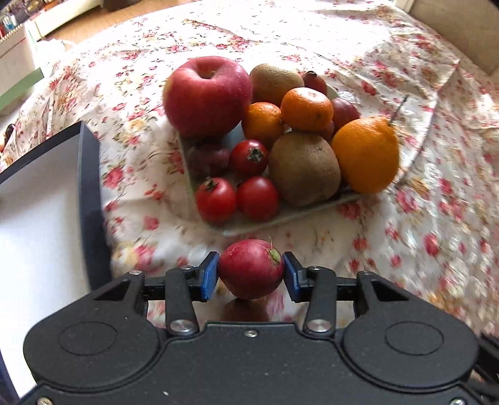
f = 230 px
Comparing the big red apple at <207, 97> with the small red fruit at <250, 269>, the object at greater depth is the big red apple.
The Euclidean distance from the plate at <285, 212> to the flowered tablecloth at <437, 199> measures 19 centimetres.
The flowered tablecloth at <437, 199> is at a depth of 21 centimetres.
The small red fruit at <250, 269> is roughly 4 centimetres across.
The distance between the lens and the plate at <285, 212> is 19 centimetres.
